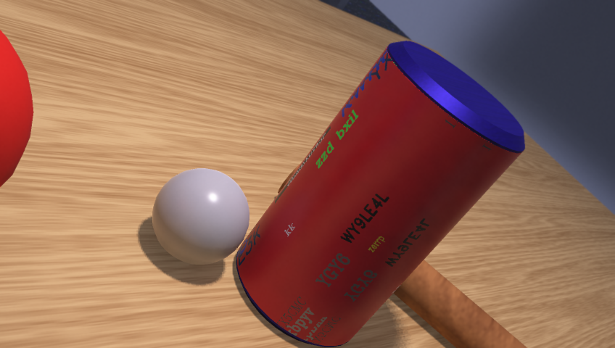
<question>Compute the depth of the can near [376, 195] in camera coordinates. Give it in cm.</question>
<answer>23.8cm.</answer>
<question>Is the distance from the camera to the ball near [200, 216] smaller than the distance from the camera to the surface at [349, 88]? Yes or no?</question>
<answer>Yes.</answer>
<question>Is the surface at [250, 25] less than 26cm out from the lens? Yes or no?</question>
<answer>No.</answer>
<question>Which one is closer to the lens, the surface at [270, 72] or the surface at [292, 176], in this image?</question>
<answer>The surface at [292, 176].</answer>
